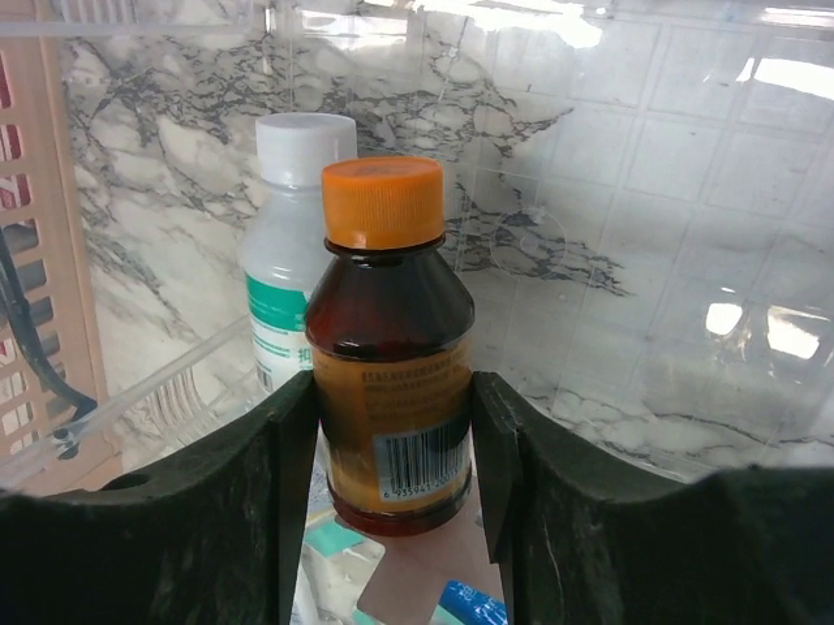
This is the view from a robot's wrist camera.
<question>To crop the orange cap at (383,206) out of the photo while keeping the teal label at (275,306), which edge should you trim from: bottom or top? Return JSON.</question>
<answer>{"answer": "top"}</answer>
<question>Which way does the teal label at (275,306) travel if it's shoved outward, away from the photo's middle, left or right? Return JSON.</question>
<answer>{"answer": "left"}</answer>
